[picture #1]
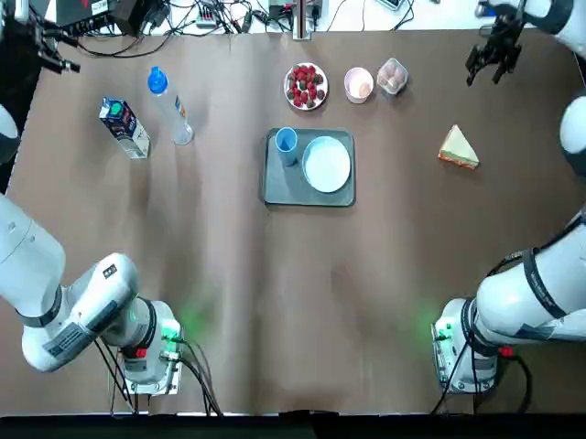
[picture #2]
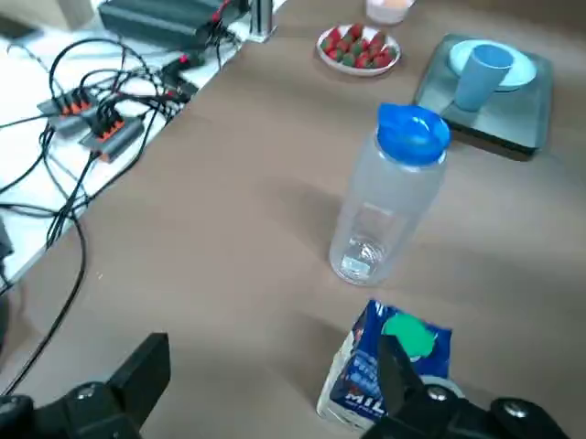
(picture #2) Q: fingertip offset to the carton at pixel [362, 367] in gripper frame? About 5.6 centimeters right, 6.6 centimeters down and 9.4 centimeters forward.
